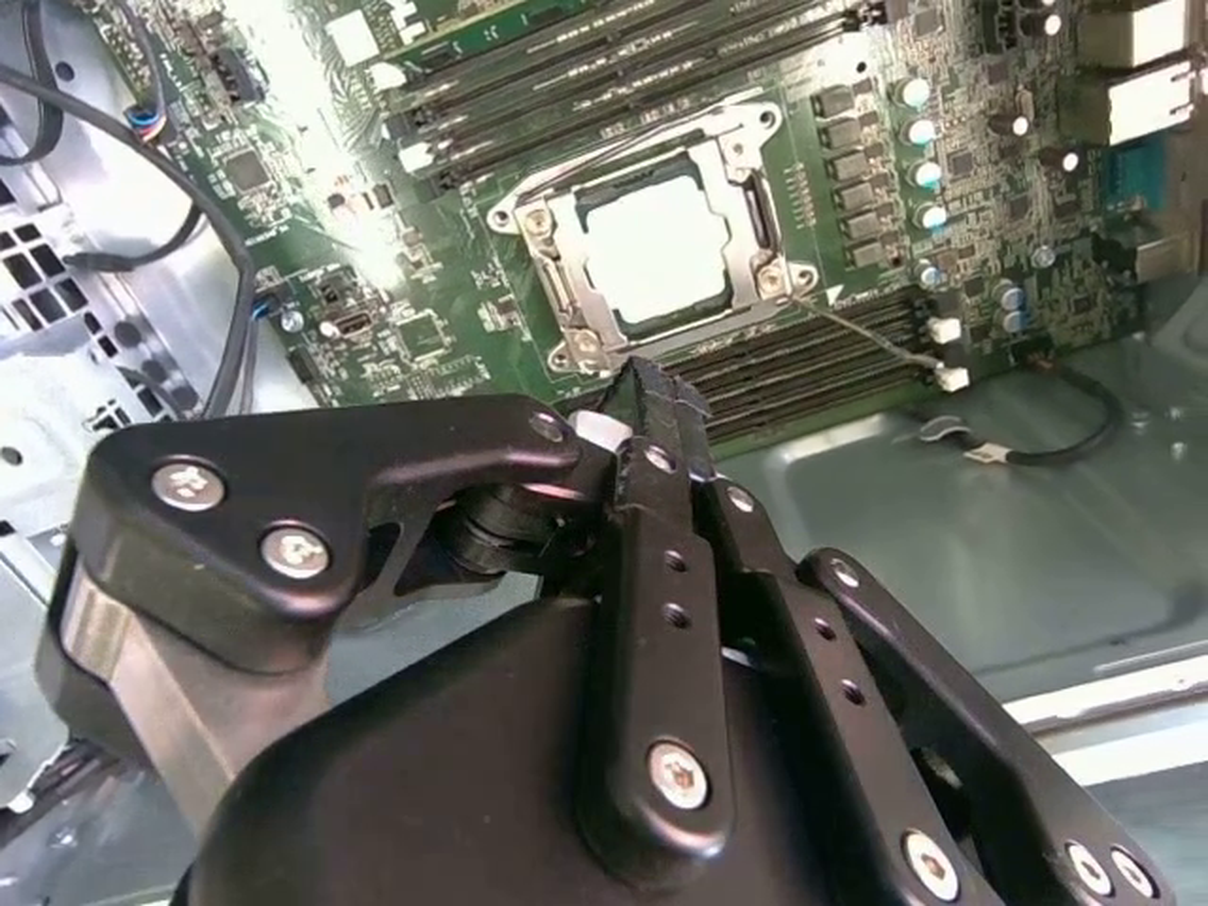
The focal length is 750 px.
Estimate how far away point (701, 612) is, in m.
0.09
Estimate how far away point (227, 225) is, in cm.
25.0
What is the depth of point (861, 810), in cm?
6.6
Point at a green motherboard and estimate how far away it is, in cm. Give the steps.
Location: (487, 197)
Endpoints: (238, 224), (1169, 224)
Span in pixels = 1169 - 238 = 931 px
Physical span ≈ 31.2 cm
Depth = focal length × physical span / span in pixels = 750 × 31.2 / 931 = 25.1 cm
